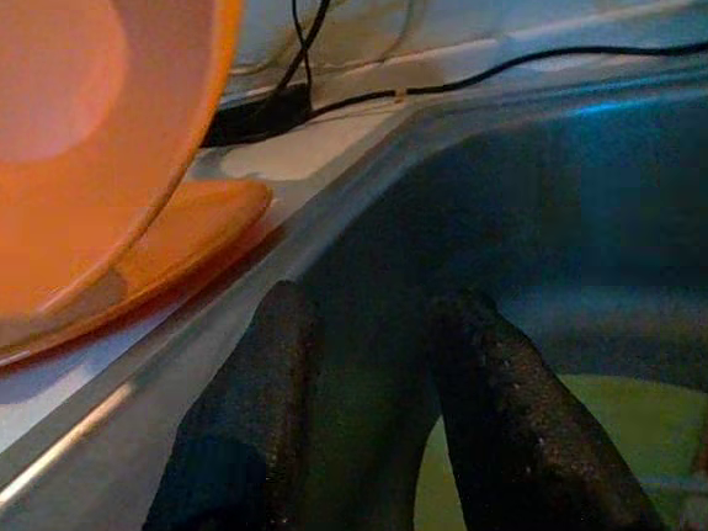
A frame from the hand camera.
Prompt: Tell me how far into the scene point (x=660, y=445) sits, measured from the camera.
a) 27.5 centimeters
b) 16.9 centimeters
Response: a) 27.5 centimeters

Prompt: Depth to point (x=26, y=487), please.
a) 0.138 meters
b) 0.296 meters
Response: a) 0.138 meters

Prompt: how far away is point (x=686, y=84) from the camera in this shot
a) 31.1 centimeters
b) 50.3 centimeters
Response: a) 31.1 centimeters

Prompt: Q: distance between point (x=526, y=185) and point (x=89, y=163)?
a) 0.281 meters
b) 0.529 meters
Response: a) 0.281 meters

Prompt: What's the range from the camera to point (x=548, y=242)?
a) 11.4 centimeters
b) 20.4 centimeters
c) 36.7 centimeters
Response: c) 36.7 centimeters

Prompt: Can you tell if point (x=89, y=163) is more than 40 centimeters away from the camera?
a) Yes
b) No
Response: b) No

